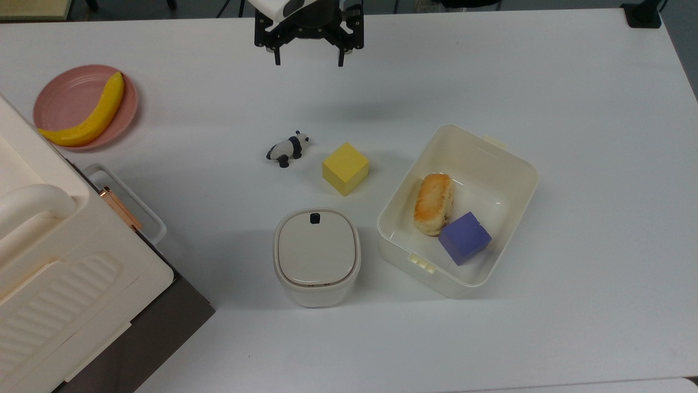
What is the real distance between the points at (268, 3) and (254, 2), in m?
0.018
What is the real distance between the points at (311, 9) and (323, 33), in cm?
6.8
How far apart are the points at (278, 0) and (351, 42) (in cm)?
18.2
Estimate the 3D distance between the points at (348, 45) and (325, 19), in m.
0.089
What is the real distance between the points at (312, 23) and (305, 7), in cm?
2.7
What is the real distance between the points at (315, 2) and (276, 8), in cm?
6.9
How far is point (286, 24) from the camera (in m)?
0.633
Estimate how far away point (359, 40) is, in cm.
66.7
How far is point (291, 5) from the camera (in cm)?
52.5
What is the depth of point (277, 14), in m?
0.519
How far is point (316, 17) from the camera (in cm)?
58.8
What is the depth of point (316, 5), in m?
0.569
